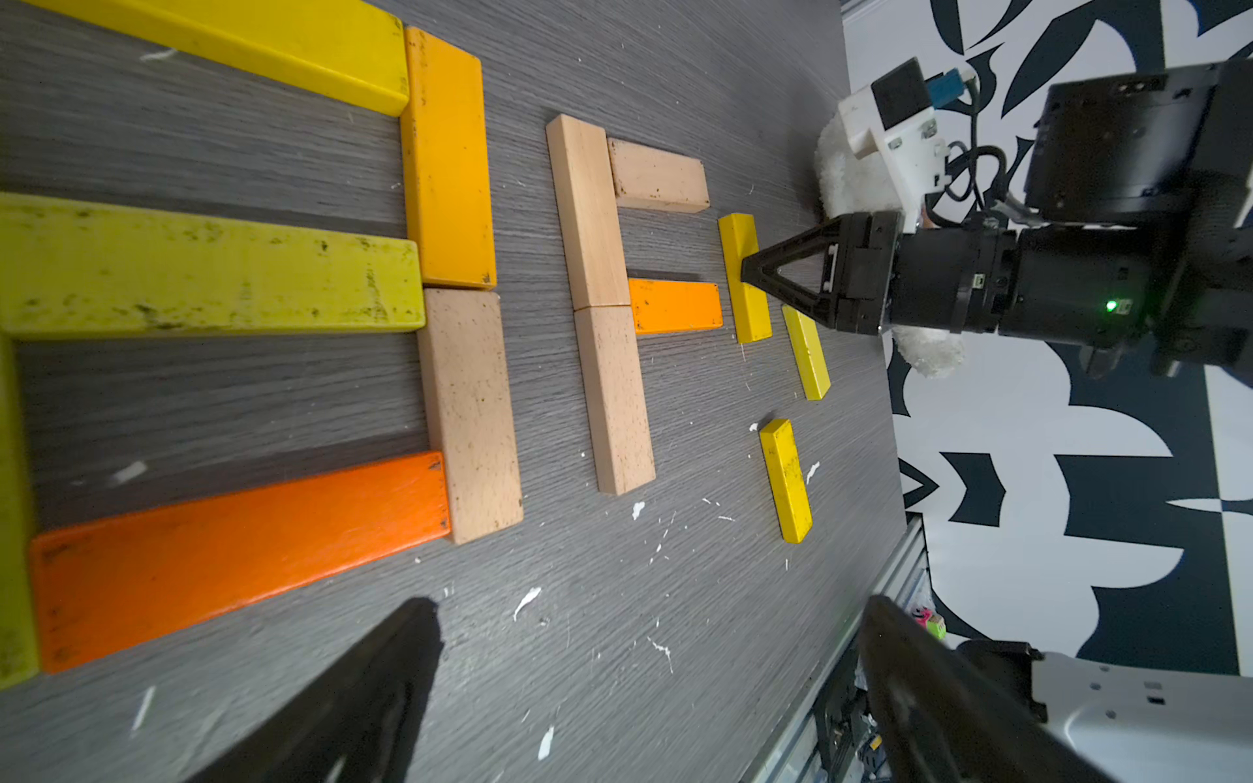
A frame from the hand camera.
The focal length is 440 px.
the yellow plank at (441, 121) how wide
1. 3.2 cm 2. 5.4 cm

1

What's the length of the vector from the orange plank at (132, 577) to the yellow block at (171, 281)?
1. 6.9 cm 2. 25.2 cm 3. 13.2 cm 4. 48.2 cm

1

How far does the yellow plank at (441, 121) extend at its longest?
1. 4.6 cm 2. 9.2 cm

2

